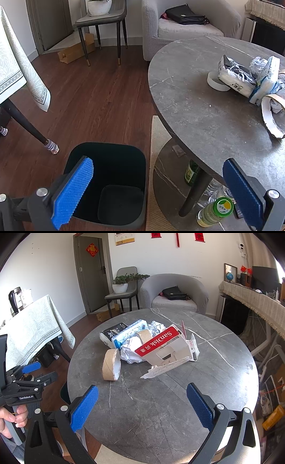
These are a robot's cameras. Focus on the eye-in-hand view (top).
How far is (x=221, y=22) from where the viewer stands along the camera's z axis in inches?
37.82

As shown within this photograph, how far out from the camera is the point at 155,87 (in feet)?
0.737

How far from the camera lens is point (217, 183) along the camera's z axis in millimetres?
384

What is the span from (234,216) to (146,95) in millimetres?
839

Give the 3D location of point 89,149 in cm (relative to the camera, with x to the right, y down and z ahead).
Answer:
(-15.9, 9.9, 46.0)

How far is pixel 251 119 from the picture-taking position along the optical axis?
6.79 inches

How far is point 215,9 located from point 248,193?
137.8 cm

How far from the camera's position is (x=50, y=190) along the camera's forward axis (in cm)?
7.0

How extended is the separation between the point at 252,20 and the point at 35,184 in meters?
2.044

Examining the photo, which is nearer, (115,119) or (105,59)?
(115,119)

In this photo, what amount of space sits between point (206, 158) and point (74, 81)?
128.4 centimetres

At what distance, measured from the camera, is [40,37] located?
173.0 centimetres

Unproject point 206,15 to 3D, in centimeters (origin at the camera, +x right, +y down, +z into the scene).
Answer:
(52.2, -84.8, 111.4)

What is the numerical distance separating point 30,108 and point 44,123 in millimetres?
270

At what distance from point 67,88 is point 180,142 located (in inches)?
47.56

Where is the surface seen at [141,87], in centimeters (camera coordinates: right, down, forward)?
(-0.7, -19.3, 110.7)

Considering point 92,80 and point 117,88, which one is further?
point 92,80

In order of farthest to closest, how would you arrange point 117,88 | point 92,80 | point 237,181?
point 92,80
point 117,88
point 237,181

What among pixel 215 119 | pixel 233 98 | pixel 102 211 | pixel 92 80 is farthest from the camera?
pixel 92 80

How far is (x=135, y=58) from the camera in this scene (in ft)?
4.722

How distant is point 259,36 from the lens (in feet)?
3.736

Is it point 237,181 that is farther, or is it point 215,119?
point 215,119

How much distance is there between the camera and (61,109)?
3.250ft
